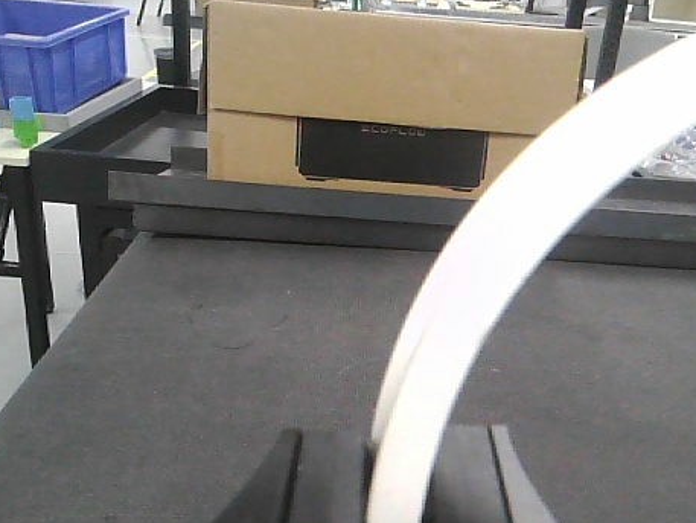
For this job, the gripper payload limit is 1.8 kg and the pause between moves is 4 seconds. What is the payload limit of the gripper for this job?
1.8 kg
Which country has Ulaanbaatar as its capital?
Mongolia
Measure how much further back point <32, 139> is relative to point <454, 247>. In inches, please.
50.9 inches
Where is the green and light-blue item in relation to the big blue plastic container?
It is next to the blue container, on a small light-topped stand at the left.
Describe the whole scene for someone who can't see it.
A gripper's dark fingers reach in over a wide dark work surface, with a thick white curved band sweeping across the right side of the view. Behind the surface, a brown cardboard box with a black panel sits on a dark raised ledge. A blue plastic container and a pale floor are visible at the left of what looks like a workshop.
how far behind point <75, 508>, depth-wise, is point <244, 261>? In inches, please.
15.2 inches
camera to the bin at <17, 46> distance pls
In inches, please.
57.3 inches
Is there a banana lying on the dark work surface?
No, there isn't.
